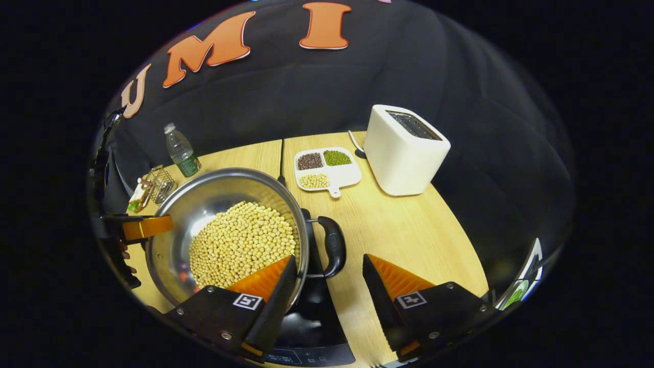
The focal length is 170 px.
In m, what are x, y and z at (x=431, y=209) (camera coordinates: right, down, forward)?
(0.226, 0.053, 0.306)

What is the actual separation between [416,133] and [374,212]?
0.618 ft

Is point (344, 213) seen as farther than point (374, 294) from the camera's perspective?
Yes

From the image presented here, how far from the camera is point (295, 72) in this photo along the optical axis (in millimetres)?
387

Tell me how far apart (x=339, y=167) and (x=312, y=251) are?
0.768 feet

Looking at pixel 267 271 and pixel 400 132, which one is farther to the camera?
pixel 400 132

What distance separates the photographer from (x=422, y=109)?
21.69 inches

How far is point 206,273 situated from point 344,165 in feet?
1.25

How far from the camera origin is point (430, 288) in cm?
6.7

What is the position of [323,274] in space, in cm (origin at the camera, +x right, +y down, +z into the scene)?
(-0.7, 13.4, 19.6)

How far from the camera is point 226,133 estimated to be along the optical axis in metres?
0.53

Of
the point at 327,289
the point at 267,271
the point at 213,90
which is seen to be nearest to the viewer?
the point at 267,271

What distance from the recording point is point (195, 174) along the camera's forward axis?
334 millimetres

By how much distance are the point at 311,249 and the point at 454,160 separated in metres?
0.79

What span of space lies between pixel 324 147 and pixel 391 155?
9.68 inches

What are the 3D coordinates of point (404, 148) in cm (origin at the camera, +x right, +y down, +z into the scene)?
(12.7, -7.3, 24.4)

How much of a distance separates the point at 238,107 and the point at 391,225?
2.012ft

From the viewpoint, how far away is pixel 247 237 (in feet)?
0.69

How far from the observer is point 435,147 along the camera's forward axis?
0.22 meters

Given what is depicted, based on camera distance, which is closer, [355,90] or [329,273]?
[329,273]

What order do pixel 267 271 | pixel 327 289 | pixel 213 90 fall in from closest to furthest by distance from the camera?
pixel 267 271 < pixel 327 289 < pixel 213 90

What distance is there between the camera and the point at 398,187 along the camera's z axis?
303 millimetres

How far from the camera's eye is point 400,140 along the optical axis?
245mm
